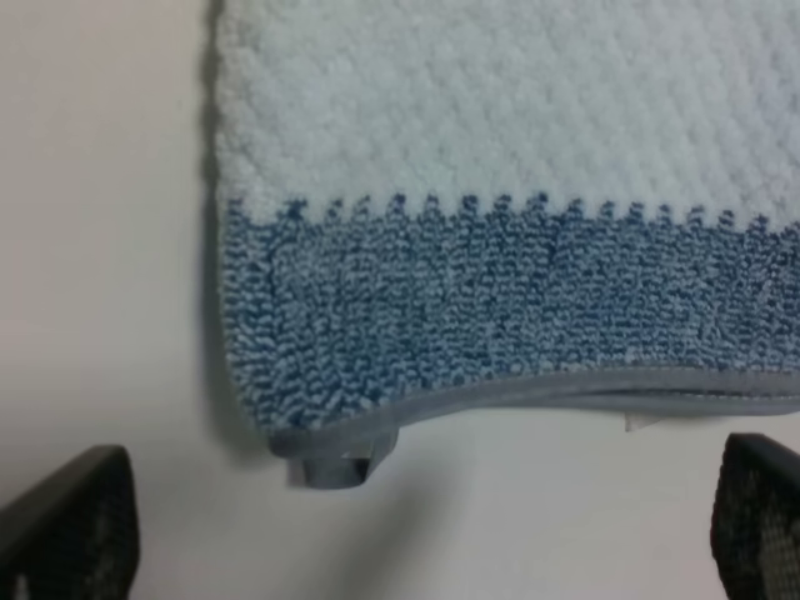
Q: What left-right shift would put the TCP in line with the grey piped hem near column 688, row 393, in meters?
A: It's 0.072 m to the right.
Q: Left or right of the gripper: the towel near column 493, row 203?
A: My answer: right.
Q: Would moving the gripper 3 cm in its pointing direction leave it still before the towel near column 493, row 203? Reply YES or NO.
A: YES
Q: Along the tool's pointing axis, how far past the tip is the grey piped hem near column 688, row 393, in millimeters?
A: About 76 mm.
